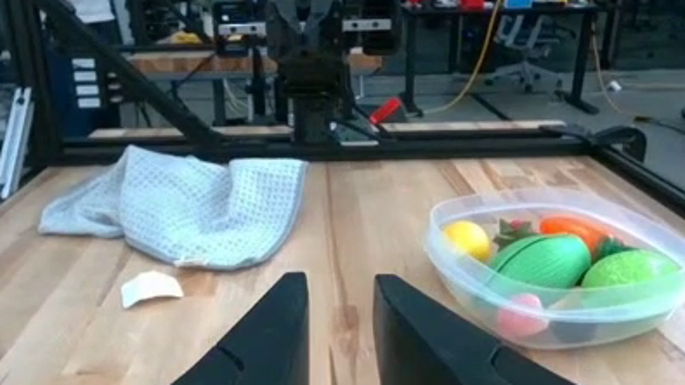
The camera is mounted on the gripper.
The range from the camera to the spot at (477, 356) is 74 millimetres.
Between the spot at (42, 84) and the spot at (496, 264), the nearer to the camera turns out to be the spot at (496, 264).
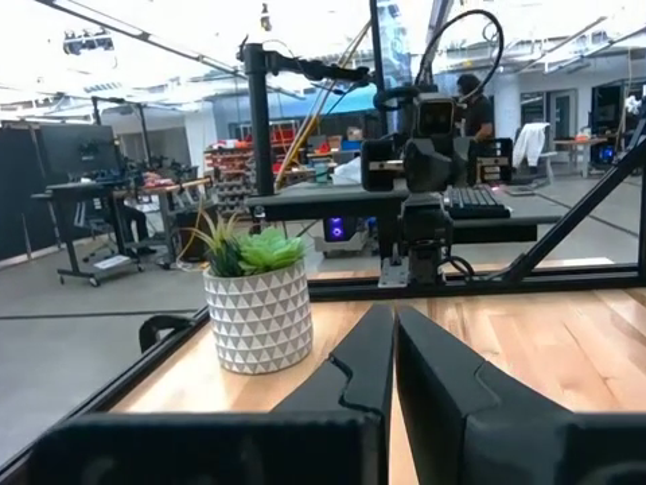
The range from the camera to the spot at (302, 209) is 1132 millimetres.
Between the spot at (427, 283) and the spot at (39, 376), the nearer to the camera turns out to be the spot at (427, 283).
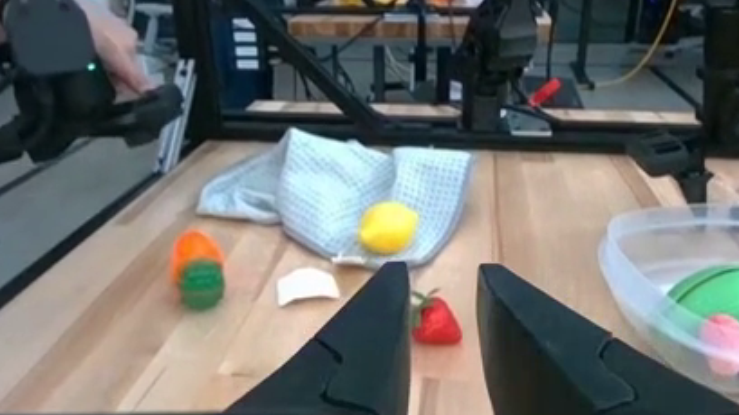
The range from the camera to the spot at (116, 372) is 389 millimetres.
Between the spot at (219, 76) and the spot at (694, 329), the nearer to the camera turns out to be the spot at (694, 329).
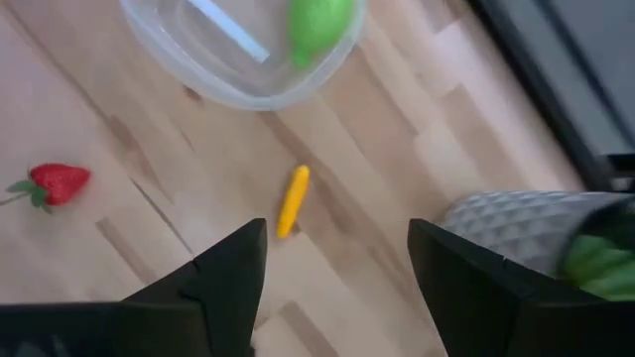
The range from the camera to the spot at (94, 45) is 265 millimetres.
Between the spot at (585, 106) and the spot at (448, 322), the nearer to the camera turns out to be the spot at (448, 322).
